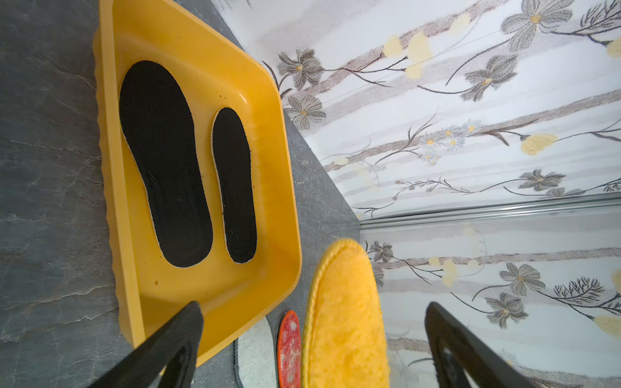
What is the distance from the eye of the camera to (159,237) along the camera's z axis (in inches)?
9.53

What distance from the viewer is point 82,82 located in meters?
0.21

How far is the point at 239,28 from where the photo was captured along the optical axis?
0.43 m

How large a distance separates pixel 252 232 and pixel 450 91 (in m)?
0.53

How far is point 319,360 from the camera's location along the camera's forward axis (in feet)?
0.37

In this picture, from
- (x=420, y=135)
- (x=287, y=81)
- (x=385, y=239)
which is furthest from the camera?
(x=385, y=239)

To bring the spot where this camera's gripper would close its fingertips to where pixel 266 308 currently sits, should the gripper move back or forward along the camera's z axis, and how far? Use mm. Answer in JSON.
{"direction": "forward", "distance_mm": 196}

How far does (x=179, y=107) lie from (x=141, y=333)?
0.24m

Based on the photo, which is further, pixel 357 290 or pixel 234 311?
pixel 234 311

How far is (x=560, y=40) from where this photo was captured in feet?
1.34

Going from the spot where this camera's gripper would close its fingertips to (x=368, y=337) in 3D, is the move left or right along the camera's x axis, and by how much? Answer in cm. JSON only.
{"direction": "right", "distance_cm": 3.3}

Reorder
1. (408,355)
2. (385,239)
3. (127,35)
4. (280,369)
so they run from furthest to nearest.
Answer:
(385,239)
(408,355)
(280,369)
(127,35)

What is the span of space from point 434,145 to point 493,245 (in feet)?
1.43

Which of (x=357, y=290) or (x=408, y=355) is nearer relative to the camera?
(x=357, y=290)

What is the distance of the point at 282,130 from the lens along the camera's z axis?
14.93 inches

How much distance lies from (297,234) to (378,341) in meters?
0.25

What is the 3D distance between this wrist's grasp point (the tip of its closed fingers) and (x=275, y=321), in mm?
365

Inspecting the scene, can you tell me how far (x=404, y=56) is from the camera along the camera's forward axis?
458 mm

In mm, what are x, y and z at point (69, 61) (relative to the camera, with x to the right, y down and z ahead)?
(-234, -115, 204)

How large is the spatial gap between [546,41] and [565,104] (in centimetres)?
18.3

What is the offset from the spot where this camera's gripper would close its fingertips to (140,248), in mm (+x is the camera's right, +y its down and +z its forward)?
(-188, 5, 135)

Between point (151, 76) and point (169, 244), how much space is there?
0.19 m

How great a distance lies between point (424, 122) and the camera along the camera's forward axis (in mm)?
583

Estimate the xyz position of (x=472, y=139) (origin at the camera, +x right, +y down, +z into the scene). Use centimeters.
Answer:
(44.2, -13.9, 61.2)

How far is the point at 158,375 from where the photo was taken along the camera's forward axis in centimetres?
6.8

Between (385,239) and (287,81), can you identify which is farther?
(385,239)

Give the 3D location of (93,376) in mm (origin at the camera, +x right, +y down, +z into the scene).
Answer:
(-198, 154, 192)
